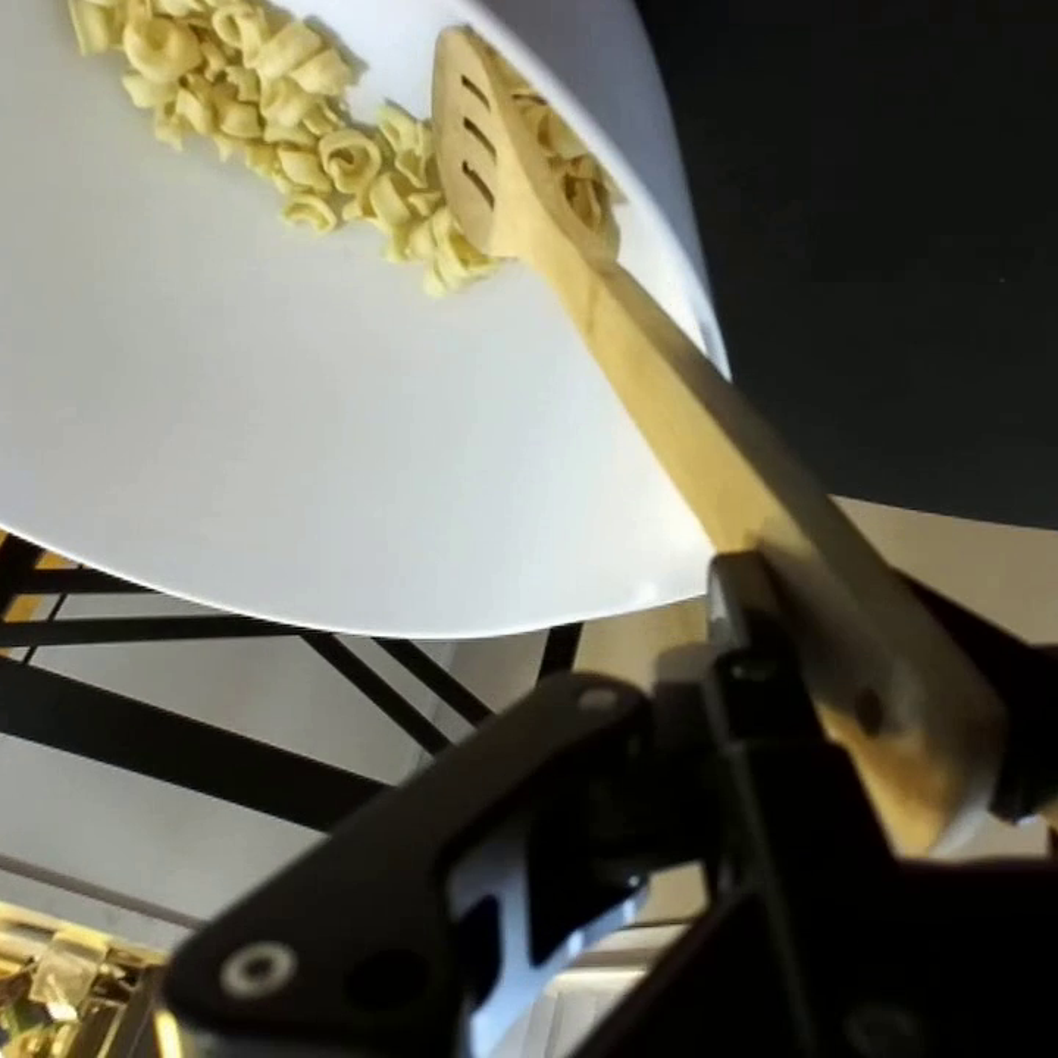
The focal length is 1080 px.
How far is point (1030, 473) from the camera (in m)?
0.469
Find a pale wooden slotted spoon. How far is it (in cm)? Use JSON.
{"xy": [654, 346], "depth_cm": 20.4}
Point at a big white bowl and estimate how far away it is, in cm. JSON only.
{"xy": [122, 397], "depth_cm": 37.8}
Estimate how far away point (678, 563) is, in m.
0.321
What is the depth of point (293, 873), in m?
0.094
